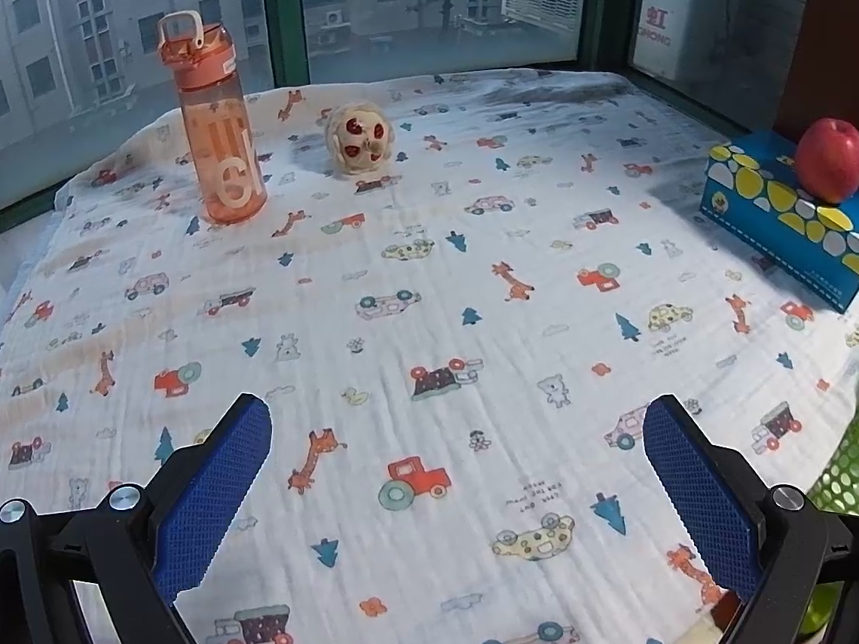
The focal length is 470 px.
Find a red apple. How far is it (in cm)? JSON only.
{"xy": [829, 160], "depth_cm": 33.3}
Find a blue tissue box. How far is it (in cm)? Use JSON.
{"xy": [824, 245], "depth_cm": 35.2}
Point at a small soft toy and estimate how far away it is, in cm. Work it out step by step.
Position in the image: (360, 136)
Opposite edges: (329, 150), (390, 125)
Span in the image = sqrt((390 - 329)**2 + (150 - 125)**2) = 66 px
Actual span ~ 7.7 cm
Distance from the camera = focal length * actual span / span in the image = 470 * 7.7 / 66 = 54.8 cm
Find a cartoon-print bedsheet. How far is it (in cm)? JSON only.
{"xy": [456, 547], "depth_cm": 23.3}
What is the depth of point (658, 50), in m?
1.003
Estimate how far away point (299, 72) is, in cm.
64.3
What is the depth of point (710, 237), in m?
0.461
